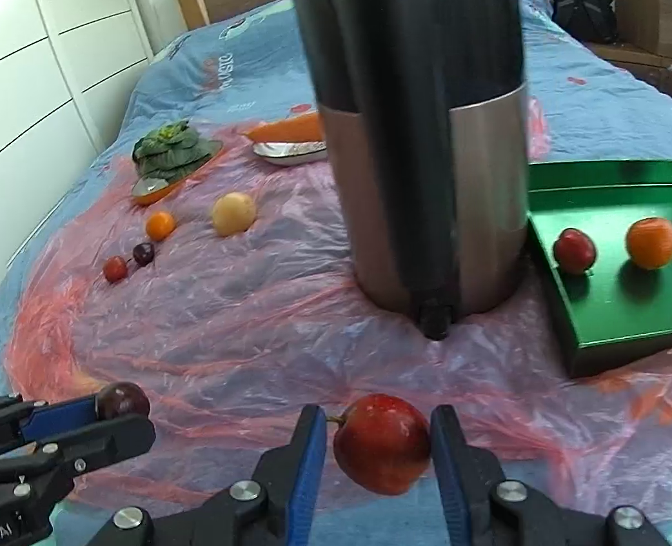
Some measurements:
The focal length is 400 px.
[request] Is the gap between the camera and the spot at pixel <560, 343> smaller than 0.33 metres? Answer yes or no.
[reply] Yes
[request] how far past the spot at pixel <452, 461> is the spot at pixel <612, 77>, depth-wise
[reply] Just about 0.527 metres.
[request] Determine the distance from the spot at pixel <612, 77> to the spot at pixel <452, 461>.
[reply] Close to 0.892 metres.
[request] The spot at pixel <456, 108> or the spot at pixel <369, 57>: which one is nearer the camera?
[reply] Looks like the spot at pixel <369, 57>.
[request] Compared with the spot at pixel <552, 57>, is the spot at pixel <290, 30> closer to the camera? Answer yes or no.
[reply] No
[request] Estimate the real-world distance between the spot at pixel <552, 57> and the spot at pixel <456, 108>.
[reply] Around 0.855 metres, point to point.
